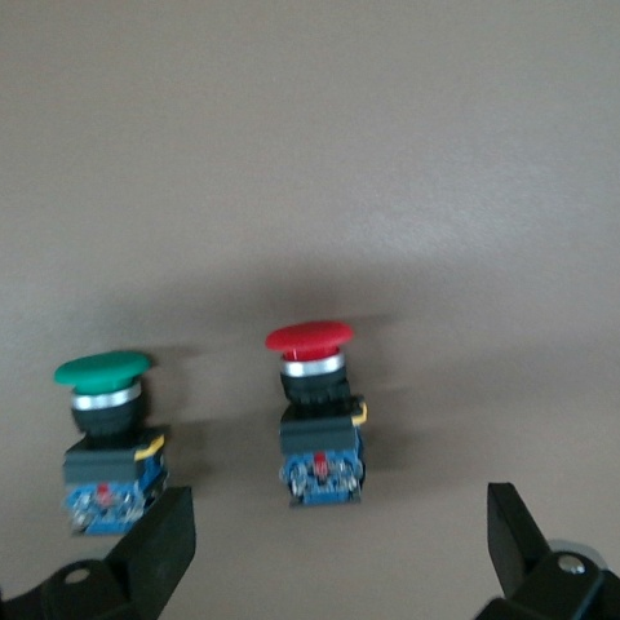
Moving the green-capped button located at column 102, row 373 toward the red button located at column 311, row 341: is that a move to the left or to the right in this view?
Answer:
Right.
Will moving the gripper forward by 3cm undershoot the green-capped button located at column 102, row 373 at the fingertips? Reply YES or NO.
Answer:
YES.
